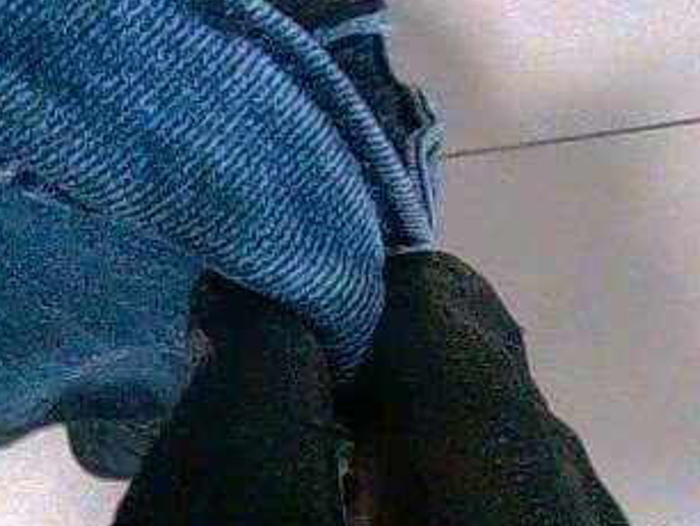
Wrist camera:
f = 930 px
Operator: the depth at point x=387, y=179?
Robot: 3.4 inches
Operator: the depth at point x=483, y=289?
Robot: 3.4 inches
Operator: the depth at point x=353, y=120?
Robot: 3.2 inches
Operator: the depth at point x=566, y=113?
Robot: 25.2 inches
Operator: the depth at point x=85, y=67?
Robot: 2.8 inches
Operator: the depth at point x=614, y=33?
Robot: 25.2 inches
